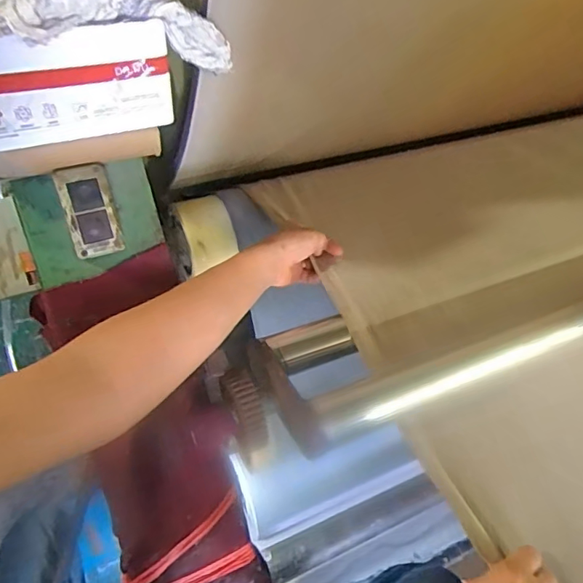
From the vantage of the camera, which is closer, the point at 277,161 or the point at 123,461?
the point at 123,461

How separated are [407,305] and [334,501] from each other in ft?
1.932

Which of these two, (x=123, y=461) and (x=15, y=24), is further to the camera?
(x=123, y=461)

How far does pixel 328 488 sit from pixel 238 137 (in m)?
0.692

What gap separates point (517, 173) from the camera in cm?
89.8

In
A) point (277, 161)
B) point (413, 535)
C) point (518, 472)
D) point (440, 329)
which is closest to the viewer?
point (518, 472)

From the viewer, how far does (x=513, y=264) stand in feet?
2.221

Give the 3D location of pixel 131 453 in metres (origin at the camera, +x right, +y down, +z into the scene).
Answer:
(-0.147, 0.148, 0.473)

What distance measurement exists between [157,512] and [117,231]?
0.271 m

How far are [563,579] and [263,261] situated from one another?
1.368 feet

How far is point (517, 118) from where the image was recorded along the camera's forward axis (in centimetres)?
104.4

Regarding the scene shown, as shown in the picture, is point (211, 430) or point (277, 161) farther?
point (277, 161)

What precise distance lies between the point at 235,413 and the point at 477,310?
33.0 centimetres

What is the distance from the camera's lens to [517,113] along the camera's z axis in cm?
102.1

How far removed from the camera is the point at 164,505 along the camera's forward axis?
0.497 m

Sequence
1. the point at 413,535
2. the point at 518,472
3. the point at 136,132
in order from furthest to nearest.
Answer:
the point at 413,535, the point at 518,472, the point at 136,132

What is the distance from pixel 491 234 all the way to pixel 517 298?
0.120m

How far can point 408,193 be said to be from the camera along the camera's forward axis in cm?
80.6

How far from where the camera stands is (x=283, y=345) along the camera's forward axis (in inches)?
22.23

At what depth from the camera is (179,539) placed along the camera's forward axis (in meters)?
0.510

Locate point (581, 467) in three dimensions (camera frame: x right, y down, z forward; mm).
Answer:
(306, 186, 543)

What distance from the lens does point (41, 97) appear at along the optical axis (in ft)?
1.248

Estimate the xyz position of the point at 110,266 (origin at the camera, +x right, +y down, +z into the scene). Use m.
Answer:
(-0.173, -0.024, 0.494)
